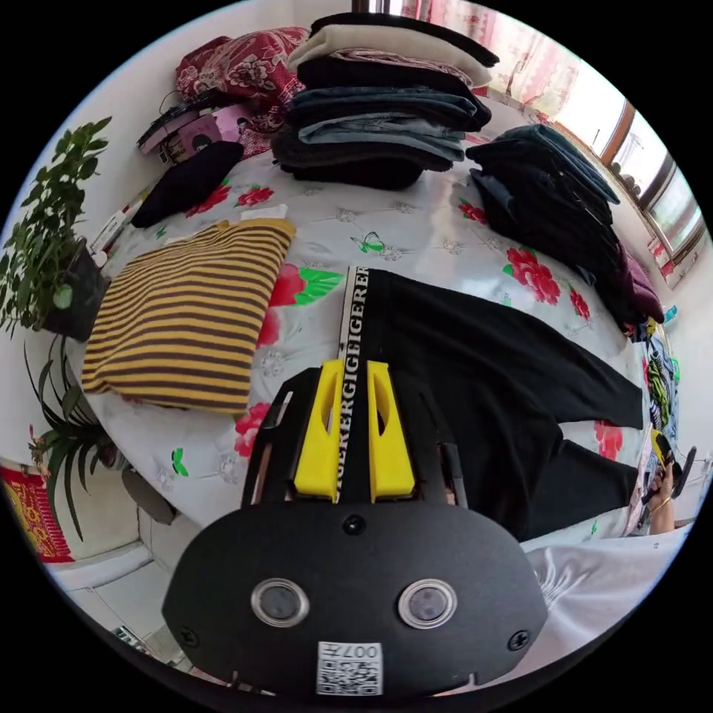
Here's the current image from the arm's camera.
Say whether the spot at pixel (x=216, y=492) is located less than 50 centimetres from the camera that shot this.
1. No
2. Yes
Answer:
2. Yes
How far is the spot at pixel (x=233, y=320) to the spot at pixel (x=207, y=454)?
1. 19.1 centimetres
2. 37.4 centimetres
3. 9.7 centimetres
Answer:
1. 19.1 centimetres
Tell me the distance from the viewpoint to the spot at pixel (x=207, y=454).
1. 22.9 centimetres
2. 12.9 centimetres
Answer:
1. 22.9 centimetres
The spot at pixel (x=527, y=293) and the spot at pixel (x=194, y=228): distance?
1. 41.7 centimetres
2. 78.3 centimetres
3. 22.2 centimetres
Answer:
2. 78.3 centimetres
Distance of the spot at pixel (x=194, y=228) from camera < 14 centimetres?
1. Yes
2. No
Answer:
2. No
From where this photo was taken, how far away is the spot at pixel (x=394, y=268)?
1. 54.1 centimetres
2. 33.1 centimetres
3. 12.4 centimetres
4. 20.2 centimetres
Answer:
2. 33.1 centimetres
